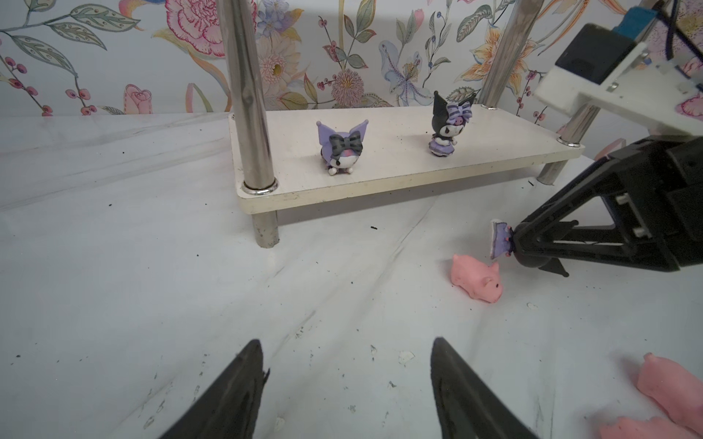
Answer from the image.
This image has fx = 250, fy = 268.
To list the purple bow after the purple figurine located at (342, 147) when naming things across the image from one edge to the other, which edge, left or right, do you begin at?
=> left
Drawing a vertical line through the purple bow, how many of the purple figurine and the purple bow lie strictly to its right in the picture: none or one?
=> none
If this photo were flipped left to right, which half would the pink pig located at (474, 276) appear in, right or left?
=> left
Counting pixel rows from the top of the image, which of the pink pig or the purple figurine has the lower row index?
=> the purple figurine
Would a sideways shift to the camera's left take the gripper away from or toward the pink pig?
=> away from
